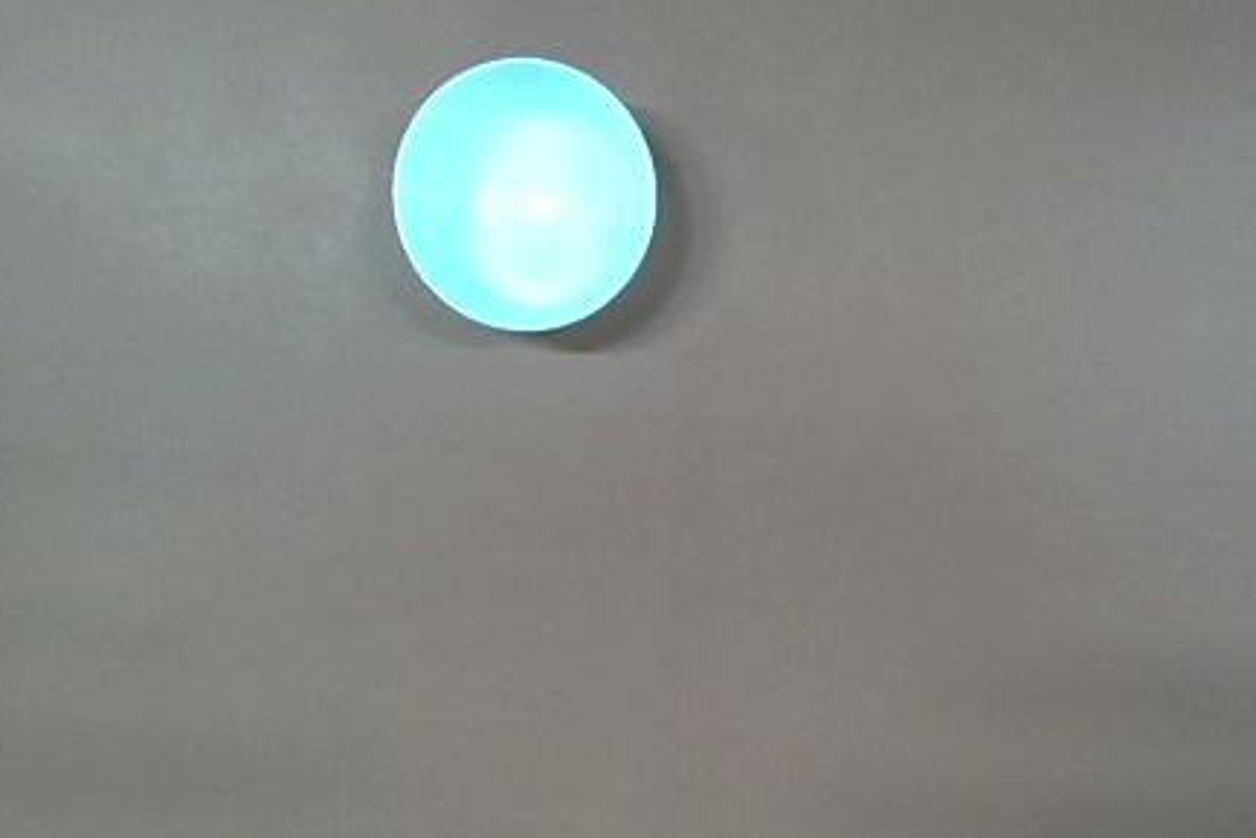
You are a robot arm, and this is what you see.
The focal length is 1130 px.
Tell me how wide the light blue bowl is. (in meters)
0.120 metres
Could you estimate how far the light blue bowl is from the camera, in meters?
0.536 metres
